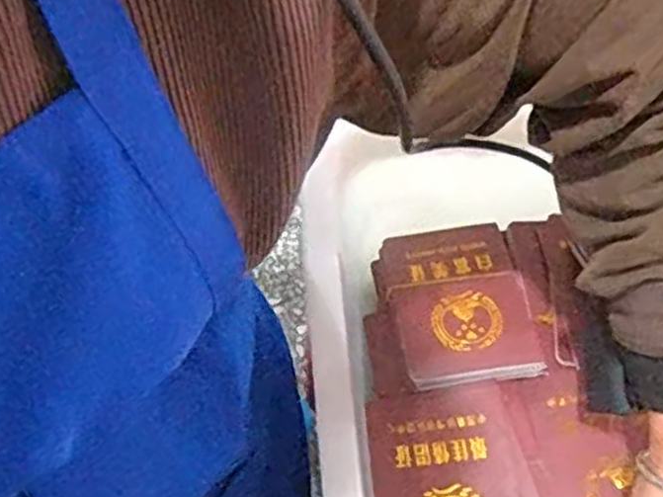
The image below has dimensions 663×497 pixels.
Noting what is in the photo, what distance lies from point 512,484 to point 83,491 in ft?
0.81

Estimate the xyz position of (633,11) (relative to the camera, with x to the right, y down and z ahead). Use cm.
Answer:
(10.6, -8.3, 26.2)

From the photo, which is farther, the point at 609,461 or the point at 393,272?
the point at 393,272

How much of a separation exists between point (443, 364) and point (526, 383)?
0.177 feet

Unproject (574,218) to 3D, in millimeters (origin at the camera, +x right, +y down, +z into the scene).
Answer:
(114, -14, 346)

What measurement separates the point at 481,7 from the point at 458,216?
0.28 metres

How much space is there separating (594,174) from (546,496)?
8.06 inches

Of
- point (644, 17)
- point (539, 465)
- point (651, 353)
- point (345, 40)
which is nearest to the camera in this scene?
point (345, 40)

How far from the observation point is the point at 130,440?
31.0 centimetres

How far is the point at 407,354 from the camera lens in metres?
0.47

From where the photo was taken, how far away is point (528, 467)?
433 millimetres

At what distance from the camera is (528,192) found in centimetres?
51.5

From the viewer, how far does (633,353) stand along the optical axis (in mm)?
353

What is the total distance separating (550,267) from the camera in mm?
519

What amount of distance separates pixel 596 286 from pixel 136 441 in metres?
0.22

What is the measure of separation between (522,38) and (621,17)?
3.6cm

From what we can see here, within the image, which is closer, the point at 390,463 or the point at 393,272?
the point at 390,463

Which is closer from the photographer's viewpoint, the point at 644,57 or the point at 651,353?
the point at 644,57

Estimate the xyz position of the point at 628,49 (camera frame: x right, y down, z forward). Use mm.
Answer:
(106, -70, 265)

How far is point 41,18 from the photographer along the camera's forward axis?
0.17 metres

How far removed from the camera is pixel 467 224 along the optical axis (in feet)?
1.75

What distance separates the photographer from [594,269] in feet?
1.11

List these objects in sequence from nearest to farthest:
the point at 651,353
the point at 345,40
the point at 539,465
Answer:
1. the point at 345,40
2. the point at 651,353
3. the point at 539,465
